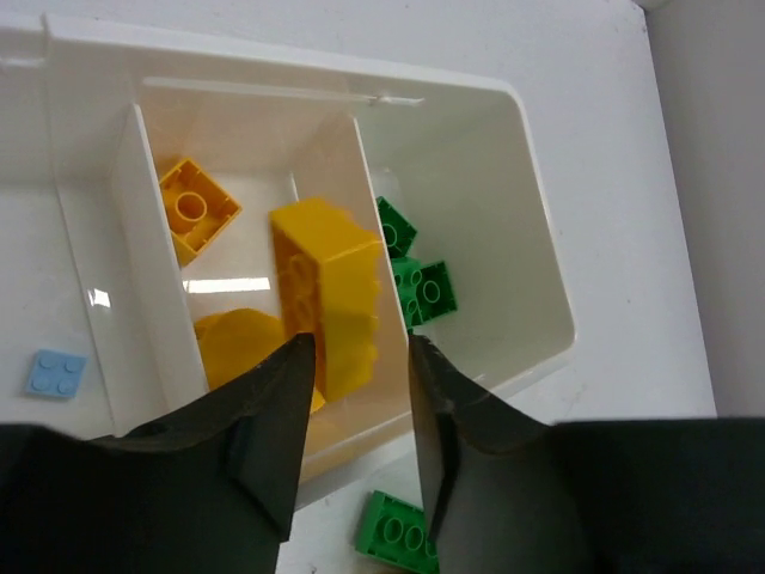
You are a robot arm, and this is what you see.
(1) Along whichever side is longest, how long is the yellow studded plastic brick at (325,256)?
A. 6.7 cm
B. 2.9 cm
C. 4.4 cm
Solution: A
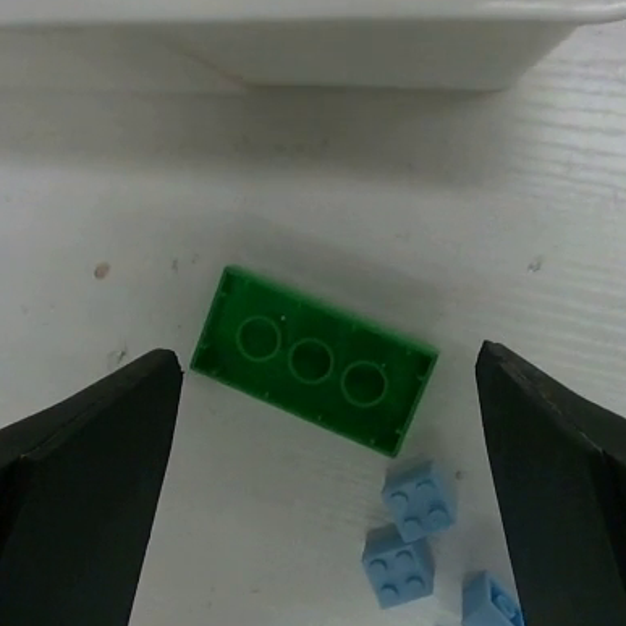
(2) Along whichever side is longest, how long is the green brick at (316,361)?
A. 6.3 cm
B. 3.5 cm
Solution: A
